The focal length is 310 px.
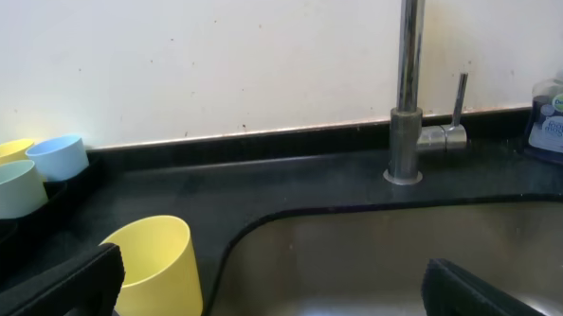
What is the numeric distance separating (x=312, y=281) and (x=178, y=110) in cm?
35.2

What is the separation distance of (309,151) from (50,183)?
406mm

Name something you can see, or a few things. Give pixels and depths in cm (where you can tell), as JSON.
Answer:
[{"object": "faucet", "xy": [407, 80], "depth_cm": 36.5}, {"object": "soap bottle", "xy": [553, 119], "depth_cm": 39.1}, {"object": "yellow cup", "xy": [155, 265]}]

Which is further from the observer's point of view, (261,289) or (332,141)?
(332,141)

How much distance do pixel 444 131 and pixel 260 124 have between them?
272 millimetres

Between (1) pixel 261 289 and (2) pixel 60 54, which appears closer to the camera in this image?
(1) pixel 261 289

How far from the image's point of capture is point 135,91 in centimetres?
50.6

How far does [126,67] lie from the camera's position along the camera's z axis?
19.26 inches

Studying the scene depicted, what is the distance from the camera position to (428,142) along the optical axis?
1.256 feet

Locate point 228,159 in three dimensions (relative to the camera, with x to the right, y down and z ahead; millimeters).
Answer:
(-88, 2, 513)

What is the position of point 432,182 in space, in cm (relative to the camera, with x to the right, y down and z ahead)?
(18.4, 3.0, 38.1)

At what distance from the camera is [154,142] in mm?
536

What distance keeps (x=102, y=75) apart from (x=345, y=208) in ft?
1.435

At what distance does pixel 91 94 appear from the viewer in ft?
1.684

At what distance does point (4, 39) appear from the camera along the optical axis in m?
0.480

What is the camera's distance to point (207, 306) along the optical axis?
0.859 ft

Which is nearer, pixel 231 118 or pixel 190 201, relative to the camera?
pixel 190 201

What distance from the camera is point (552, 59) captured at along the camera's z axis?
44.6 centimetres
